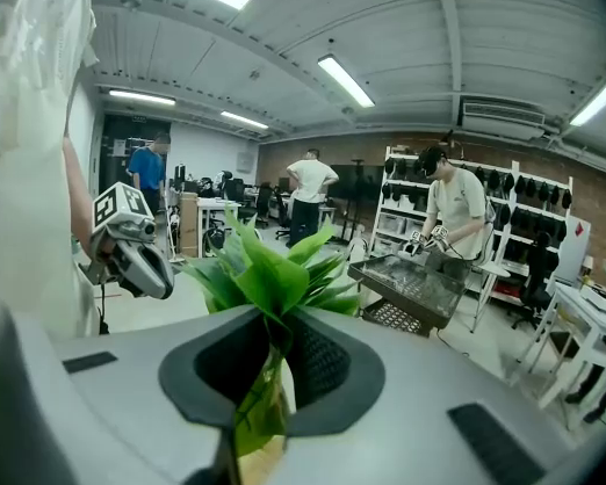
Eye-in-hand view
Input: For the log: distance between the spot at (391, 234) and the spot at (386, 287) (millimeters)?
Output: roughly 2198 millimeters
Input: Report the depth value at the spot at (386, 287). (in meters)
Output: About 0.903 meters from the camera.
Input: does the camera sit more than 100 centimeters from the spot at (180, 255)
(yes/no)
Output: yes
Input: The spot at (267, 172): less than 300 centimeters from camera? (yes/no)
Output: no
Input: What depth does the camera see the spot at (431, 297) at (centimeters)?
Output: That's 83.2 centimeters.
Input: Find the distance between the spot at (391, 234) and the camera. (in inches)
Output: Approximately 110.6 inches.
